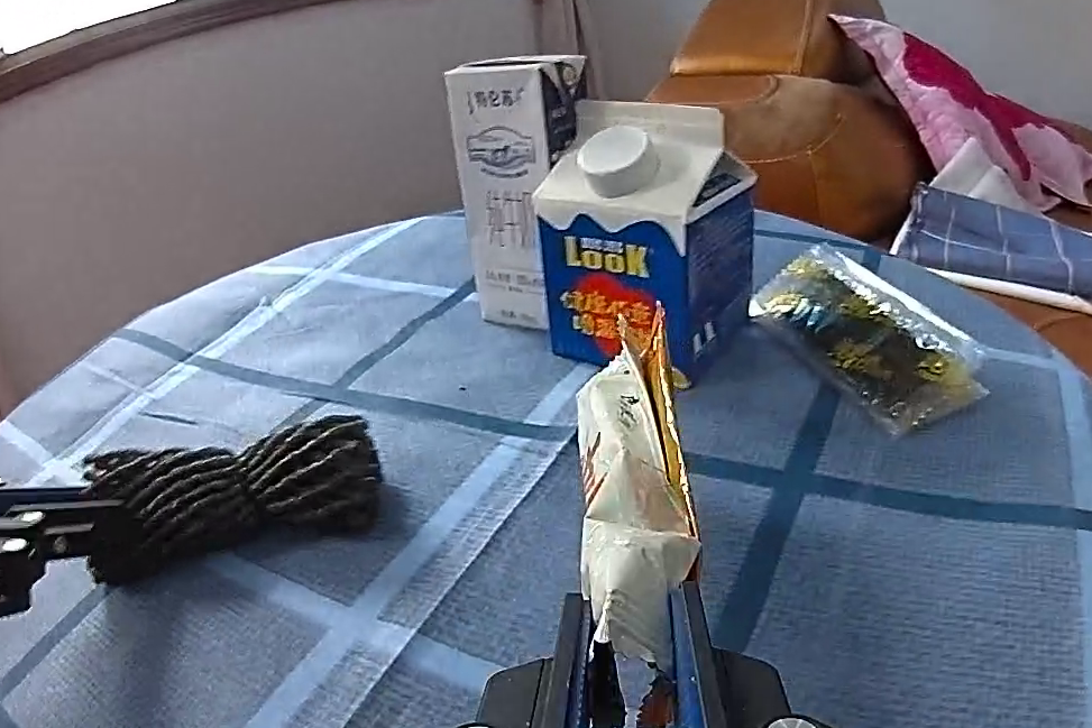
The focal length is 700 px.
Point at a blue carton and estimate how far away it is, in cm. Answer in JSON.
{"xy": [644, 214], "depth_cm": 25.5}
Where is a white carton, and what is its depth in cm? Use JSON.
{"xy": [507, 108], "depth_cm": 27.5}
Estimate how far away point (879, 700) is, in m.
0.159
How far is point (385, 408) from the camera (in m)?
0.290
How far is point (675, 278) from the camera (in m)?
0.265
